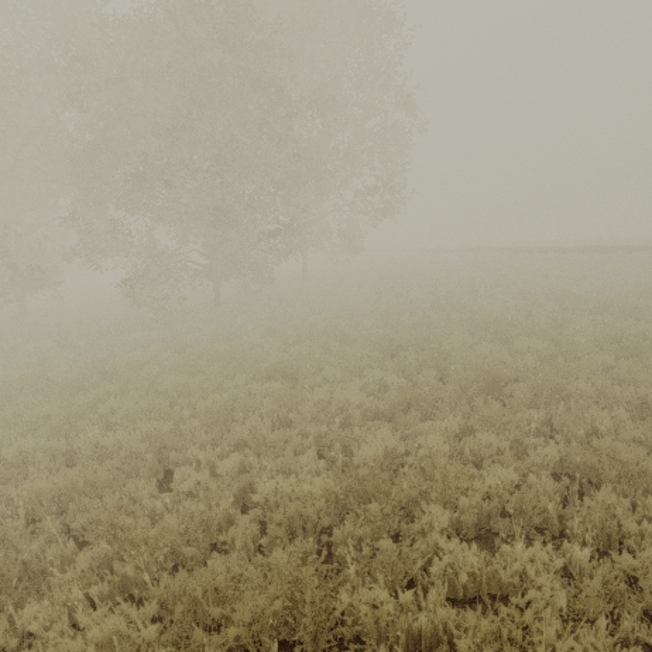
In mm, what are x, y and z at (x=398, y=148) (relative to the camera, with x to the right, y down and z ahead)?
(4079, -9767, 25795)

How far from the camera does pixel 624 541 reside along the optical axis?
4030 mm

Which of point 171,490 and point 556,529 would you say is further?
point 171,490

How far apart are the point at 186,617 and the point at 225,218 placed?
13.5 meters

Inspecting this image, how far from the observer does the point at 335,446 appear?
624cm

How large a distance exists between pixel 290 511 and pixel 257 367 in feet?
17.2

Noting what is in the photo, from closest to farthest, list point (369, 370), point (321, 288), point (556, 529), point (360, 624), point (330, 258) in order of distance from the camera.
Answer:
point (360, 624) < point (556, 529) < point (369, 370) < point (321, 288) < point (330, 258)

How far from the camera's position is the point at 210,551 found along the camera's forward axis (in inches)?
189

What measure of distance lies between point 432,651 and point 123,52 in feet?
54.1

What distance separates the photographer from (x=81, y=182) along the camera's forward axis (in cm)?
1798

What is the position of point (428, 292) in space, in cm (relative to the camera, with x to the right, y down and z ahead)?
(403, -124, 1776)

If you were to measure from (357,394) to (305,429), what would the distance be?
1398 mm

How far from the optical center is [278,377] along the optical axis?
9196 mm

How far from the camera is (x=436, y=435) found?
5976mm

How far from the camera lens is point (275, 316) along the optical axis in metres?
16.3

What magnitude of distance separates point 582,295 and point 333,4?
52.0ft

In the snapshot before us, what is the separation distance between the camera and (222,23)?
1438 centimetres

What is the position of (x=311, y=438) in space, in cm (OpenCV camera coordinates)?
(-22, 171, 670)

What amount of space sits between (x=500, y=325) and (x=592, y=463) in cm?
721

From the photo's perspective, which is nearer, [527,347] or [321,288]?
[527,347]

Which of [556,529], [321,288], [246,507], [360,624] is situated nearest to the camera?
[360,624]

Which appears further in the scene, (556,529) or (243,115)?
(243,115)
